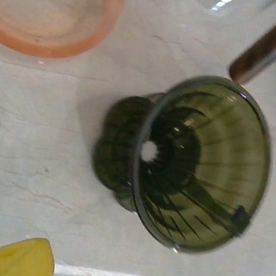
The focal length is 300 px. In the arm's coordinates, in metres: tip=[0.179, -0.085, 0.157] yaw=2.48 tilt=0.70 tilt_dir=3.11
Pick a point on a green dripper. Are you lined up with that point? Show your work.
Green dripper: at (191, 162)
Going straight down, the gripper lands at: (57, 181)
Offset right in the picture: about 0.093 m
Offset up in the picture: about 0.009 m
Picture right, in the arm's axes = (cos(yaw), sin(yaw)) = (cos(2.48), sin(2.48)) = (-0.789, 0.614)
Picture up, in the arm's axes = (-sin(yaw), cos(yaw)) = (-0.614, -0.789)
Move = offset right * picture right + offset up * picture up = 0.093 * (-0.789, 0.614) + 0.009 * (-0.614, -0.789) = (-0.079, 0.050) m
Goal = tip + move = (0.179, -0.085) + (-0.079, 0.050) = (0.100, -0.035) m
Length of the move = sqrt((-0.079)^2 + 0.050^2) = 0.093 m
Lined up (within 0.02 m)? 0.093 >= 0.02, so no
